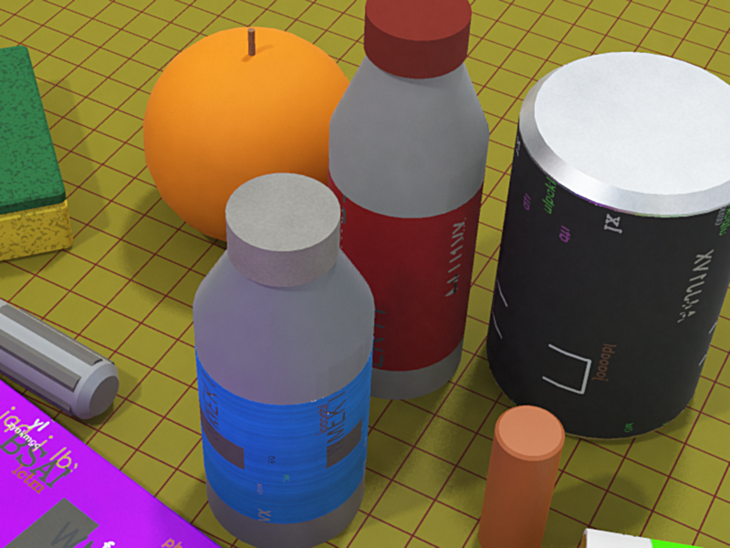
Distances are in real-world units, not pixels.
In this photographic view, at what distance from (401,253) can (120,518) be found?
0.115 meters

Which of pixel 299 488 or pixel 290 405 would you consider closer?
pixel 290 405

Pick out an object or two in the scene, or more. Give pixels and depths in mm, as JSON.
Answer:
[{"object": "cylinder", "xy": [520, 478], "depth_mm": 399}, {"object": "can", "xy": [613, 243], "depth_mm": 399}]

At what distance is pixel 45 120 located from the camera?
0.528m

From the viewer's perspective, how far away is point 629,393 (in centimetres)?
44.4

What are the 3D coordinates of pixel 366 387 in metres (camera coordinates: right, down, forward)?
(0.000, 0.033, 0.401)

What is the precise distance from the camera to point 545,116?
411 mm

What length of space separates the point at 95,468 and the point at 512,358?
0.139 metres

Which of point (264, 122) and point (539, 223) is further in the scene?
point (264, 122)

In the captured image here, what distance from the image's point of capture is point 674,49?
62.3 cm

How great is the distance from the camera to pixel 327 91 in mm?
487

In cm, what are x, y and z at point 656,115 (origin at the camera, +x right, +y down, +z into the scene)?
(8.6, -4.7, 41.3)

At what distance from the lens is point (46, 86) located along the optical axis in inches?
23.18

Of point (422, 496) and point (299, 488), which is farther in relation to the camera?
point (422, 496)

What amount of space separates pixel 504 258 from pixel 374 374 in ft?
0.199

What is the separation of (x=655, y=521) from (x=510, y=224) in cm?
10.6

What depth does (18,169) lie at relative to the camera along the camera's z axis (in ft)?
1.665

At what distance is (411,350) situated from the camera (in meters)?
0.458
